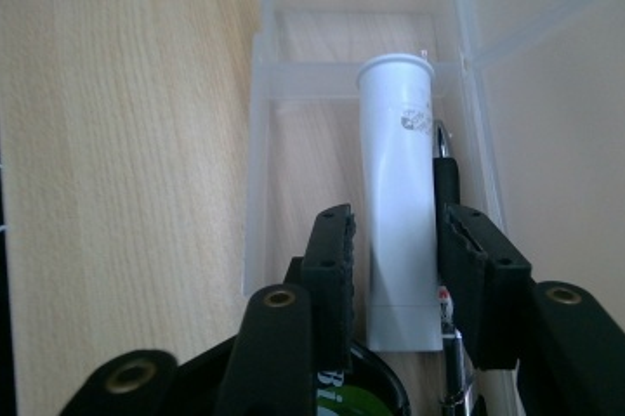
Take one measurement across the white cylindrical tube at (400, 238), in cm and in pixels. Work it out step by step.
Physical span ≈ 7.2 cm
Opposite edges: (395, 54), (404, 350)
Apparent span = √((404 - 395)² + (350 - 54)²) = 296 px
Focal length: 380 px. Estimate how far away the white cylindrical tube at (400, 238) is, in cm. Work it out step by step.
Depth = focal length × physical span / apparent span = 380 × 7.2 / 296 = 9.2 cm
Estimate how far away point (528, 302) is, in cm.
6.9
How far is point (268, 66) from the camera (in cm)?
14.4
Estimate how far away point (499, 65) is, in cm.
15.2
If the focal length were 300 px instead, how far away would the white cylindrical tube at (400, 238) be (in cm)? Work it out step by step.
Depth = focal length × physical span / apparent span = 300 × 7.2 / 296 = 7.3 cm
